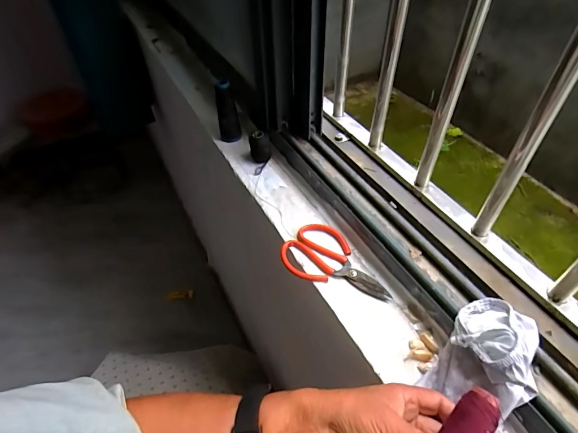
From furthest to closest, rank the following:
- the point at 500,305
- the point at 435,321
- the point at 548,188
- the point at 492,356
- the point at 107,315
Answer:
the point at 548,188, the point at 107,315, the point at 435,321, the point at 500,305, the point at 492,356

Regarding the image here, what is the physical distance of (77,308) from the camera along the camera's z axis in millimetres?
1399

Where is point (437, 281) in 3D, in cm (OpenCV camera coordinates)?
(17.9, 7.9, 45.3)

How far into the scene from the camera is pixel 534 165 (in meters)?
1.982

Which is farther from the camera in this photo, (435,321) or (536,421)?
(435,321)

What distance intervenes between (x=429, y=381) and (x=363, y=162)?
0.374 meters

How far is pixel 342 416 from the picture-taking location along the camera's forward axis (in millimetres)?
328

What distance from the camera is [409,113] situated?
2.129m

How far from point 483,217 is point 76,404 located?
491 millimetres

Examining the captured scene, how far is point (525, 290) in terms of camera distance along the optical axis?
467 mm

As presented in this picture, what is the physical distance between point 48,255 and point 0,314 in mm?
293

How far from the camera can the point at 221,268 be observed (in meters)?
1.470

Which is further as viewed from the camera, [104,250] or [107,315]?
[104,250]

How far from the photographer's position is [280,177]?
610 millimetres

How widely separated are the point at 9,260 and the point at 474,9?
5.949ft

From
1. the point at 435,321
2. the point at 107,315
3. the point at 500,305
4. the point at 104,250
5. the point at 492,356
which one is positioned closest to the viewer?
the point at 492,356

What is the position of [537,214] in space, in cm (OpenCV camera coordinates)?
(115.6, -1.0, 176.0)

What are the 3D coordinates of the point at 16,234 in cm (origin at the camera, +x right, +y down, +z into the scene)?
(-124.1, 8.3, 168.9)

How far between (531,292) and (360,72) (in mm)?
2012

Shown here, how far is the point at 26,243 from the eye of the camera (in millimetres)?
1672

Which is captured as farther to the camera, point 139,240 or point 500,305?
point 139,240

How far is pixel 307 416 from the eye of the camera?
1.111 feet

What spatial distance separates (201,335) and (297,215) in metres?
0.930
